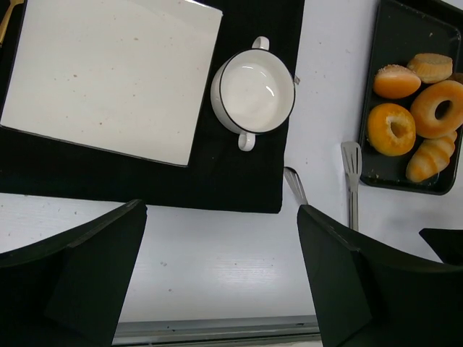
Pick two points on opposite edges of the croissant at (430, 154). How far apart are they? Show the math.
Physical size ≈ 5.7 cm
Edge pixels: (420, 147), (446, 165)
Apparent size = √((446 - 420)² + (165 - 147)²) = 32 px
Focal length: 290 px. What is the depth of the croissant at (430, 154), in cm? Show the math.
Distance from the camera = focal length × physical size / apparent size = 290 × 5.7 / 32 = 51.7 cm
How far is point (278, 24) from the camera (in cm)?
41.2
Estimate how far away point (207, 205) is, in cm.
39.9
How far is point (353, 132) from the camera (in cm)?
48.5
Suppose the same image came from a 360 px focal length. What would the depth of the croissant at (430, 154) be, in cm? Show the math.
Distance from the camera = focal length × physical size / apparent size = 360 × 5.7 / 32 = 64.1 cm
